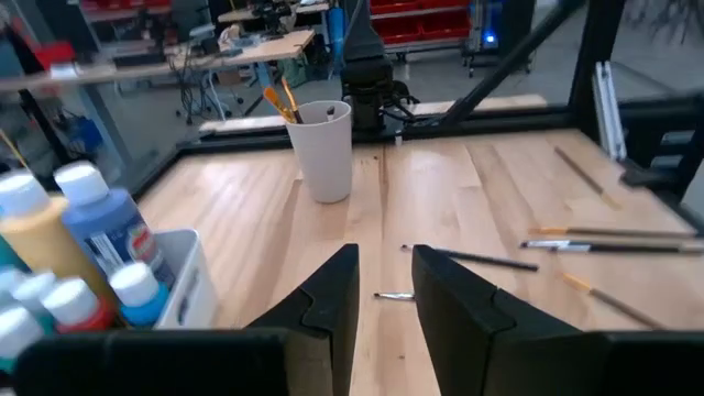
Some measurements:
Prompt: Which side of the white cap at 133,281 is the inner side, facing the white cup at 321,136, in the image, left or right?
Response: right

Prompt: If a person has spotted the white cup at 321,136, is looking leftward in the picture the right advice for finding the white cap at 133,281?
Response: yes

